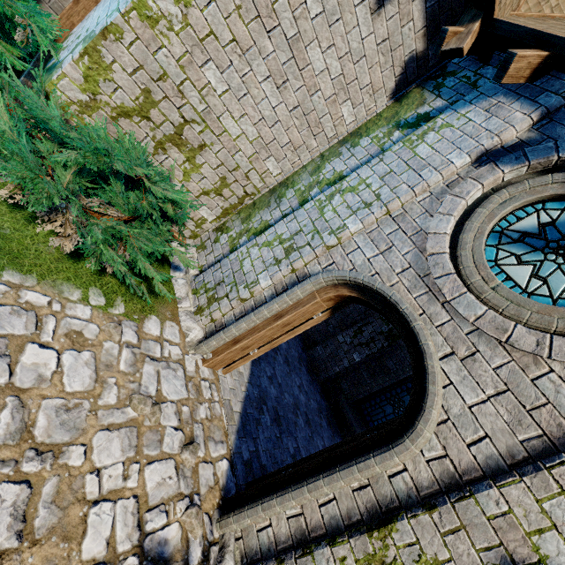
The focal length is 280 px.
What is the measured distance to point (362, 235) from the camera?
12.6ft

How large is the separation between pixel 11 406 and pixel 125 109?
3.62m

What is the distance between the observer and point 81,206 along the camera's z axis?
2.82 meters

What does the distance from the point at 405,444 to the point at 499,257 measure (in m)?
2.29

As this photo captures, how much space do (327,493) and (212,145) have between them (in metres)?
4.81

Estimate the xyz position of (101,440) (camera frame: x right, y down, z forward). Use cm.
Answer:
(-168, 146, 262)

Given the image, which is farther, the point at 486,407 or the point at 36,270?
the point at 36,270

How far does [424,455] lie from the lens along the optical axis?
101 inches

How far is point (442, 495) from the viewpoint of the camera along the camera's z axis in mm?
2379

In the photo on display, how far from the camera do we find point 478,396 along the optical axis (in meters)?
2.56

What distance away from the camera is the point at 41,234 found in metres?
3.29

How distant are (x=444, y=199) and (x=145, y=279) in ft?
13.9

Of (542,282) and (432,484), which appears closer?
(432,484)

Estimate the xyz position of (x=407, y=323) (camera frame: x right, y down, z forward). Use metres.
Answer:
(1.36, 0.45, 3.07)

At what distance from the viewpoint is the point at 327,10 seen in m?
3.63

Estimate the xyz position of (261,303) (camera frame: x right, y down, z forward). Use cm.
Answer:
(-31, 31, 416)

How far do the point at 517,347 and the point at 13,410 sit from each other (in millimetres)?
4310

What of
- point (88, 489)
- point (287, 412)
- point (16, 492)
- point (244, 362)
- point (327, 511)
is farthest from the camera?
point (287, 412)

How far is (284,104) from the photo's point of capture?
4.33m

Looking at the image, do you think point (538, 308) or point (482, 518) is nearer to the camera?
point (482, 518)

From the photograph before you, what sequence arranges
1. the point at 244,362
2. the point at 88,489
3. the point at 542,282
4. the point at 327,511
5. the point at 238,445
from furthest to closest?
the point at 244,362 → the point at 238,445 → the point at 542,282 → the point at 327,511 → the point at 88,489

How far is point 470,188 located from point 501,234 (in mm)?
650

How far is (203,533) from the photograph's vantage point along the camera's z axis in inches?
112
